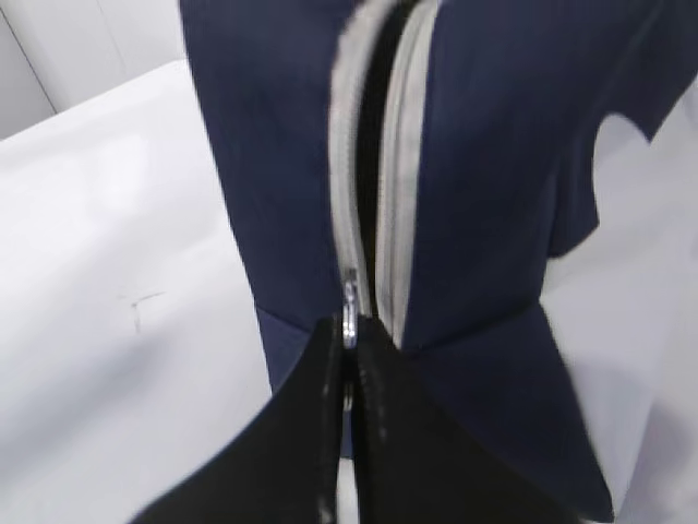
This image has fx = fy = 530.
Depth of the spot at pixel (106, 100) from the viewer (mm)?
The distance between the lens and the spot at pixel (106, 100) is 700 mm.
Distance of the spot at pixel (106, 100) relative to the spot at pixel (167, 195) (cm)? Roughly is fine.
The vector from the spot at pixel (167, 195) to the spot at pixel (106, 100) has a length of 32 cm.
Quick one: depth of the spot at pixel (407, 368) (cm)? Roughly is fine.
The spot at pixel (407, 368) has a depth from the camera of 9 cm.
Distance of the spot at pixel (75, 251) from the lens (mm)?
The depth of the spot at pixel (75, 251) is 412 mm.
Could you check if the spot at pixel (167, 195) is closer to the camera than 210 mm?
no
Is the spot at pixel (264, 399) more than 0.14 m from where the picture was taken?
yes
